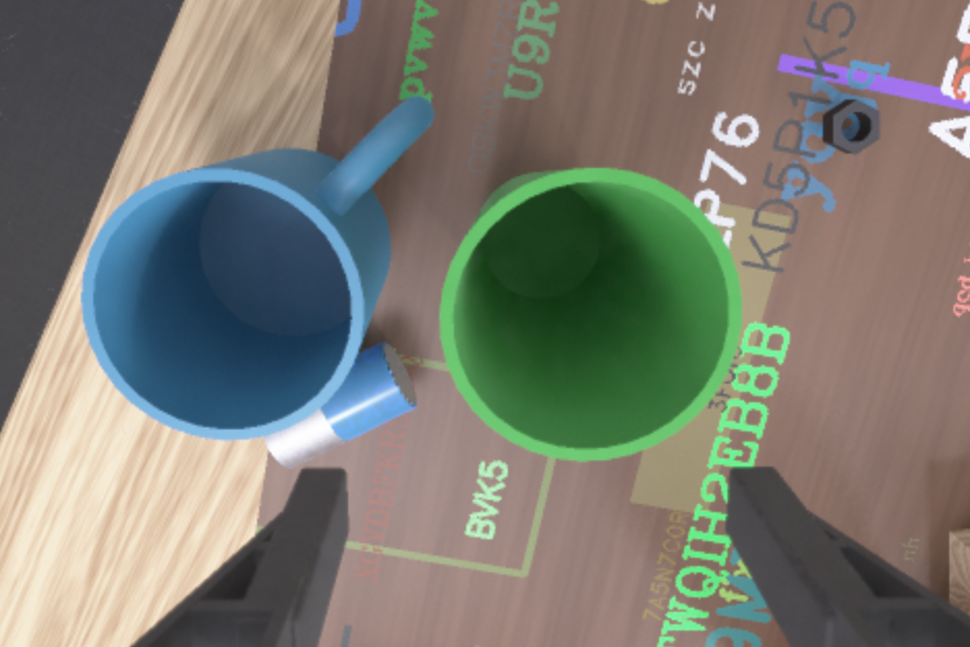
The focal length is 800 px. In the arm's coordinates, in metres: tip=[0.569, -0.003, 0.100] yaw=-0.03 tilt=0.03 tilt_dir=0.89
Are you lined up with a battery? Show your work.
Battery: at (351, 407)
Where the gripper would land: (492, 283)
Gap right in the image ≈ -0.048 m
Gap up in the image ≈ -0.040 m
Image right, in the arm's axes = (cos(yaw), sin(yaw)) = (cos(-0.03), sin(-0.03)) = (1.000, -0.030)
Image up, in the arm's axes = (-sin(yaw), cos(yaw)) = (0.030, 1.000)
Move = gap right × image right + gap up × image up = -0.048 × (1.000, -0.030) + (-0.040) × (0.030, 1.000) = (-0.049, -0.039) m
Goal = tip + move = (0.569, -0.003) + (-0.049, -0.039) = (0.520, -0.042) m
Distance to move = √((-0.049)² + (-0.039)²) = 0.063 m
Lined up (within 0.02 m)? 0.063 ≥ 0.02, so no
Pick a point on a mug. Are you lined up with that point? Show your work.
Mug: at (245, 283)
Where the gripper would land: (492, 283)
Gap right in the image ≈ -0.087 m
Gap up in the image ≈ -0.003 m
Image right, in the arm's axes = (cos(yaw), sin(yaw)) = (cos(-0.03), sin(-0.03)) = (1.000, -0.030)
Image up, in the arm's axes = (-sin(yaw), cos(yaw)) = (0.030, 1.000)
Move = gap right × image right + gap up × image up = -0.087 × (1.000, -0.030) + (-0.003) × (0.030, 1.000) = (-0.087, 0.000) m
Goal = tip + move = (0.569, -0.003) + (-0.087, 0.000) = (0.482, -0.003) m
Distance to move = √((-0.087)² + 0.000²) = 0.087 m
Lined up (within 0.02 m)? 0.087 ≥ 0.02, so no
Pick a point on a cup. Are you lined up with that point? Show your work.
Cup: at (589, 312)
Where the gripper would land: (492, 283)
Gap right in the image ≈ 0.031 m
Gap up in the image ≈ -0.007 m
Image right, in the arm's axes = (cos(yaw), sin(yaw)) = (cos(-0.03), sin(-0.03)) = (1.000, -0.030)
Image up, in the arm's axes = (-sin(yaw), cos(yaw)) = (0.030, 1.000)
Move = gap right × image right + gap up × image up = 0.031 × (1.000, -0.030) + (-0.007) × (0.030, 1.000) = (0.031, -0.008) m
Goal = tip + move = (0.569, -0.003) + (0.031, -0.008) = (0.600, -0.011) m
Distance to move = √(0.031² + (-0.008)²) = 0.032 m
Lined up (within 0.02 m)? 0.032 ≥ 0.02, so no
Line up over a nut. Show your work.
Nut: at (865, 131)
Where the gripper would land: (492, 283)
Gap right in the image ≈ 0.130 m
Gap up in the image ≈ 0.050 m
Image right, in the arm's axes = (cos(yaw), sin(yaw)) = (cos(-0.03), sin(-0.03)) = (1.000, -0.030)
Image up, in the arm's axes = (-sin(yaw), cos(yaw)) = (0.030, 1.000)
Move = gap right × image right + gap up × image up = 0.130 × (1.000, -0.030) + 0.050 × (0.030, 1.000) = (0.132, 0.046) m
Goal = tip + move = (0.569, -0.003) + (0.132, 0.046) = (0.701, 0.043) m
Distance to move = √(0.132² + 0.046²) = 0.140 m
Lined up to begin with (within 0.02 m)? 0.140 ≥ 0.02, so no
